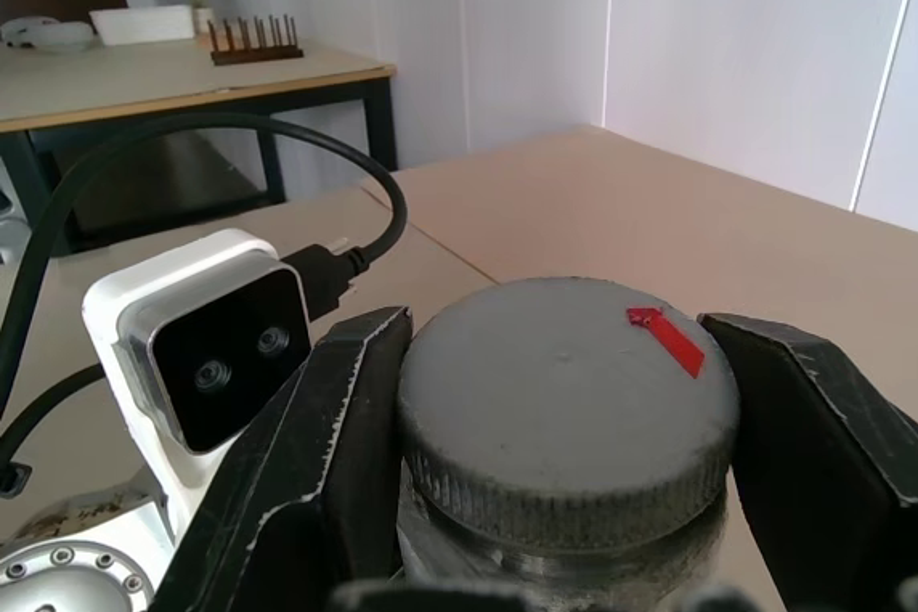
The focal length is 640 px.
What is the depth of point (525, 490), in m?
0.069
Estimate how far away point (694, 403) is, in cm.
7.9
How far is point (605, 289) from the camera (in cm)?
10.0
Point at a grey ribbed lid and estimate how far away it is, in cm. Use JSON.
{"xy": [562, 436], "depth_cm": 7.4}
